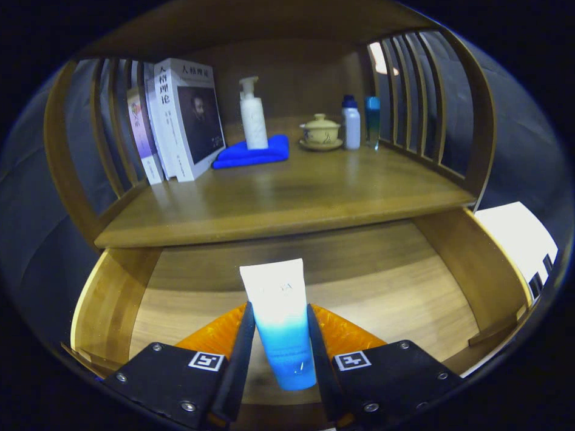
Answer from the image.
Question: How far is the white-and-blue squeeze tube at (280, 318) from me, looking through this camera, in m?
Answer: 0.122 meters.

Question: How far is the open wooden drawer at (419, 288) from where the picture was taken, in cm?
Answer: 21.6 centimeters.

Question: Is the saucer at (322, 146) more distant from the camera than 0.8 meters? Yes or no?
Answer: No.

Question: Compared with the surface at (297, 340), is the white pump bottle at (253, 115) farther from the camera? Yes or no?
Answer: Yes.

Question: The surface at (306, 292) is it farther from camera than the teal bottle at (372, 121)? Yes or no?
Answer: No.

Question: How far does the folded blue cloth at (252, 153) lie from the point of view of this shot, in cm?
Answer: 33.5 centimeters.

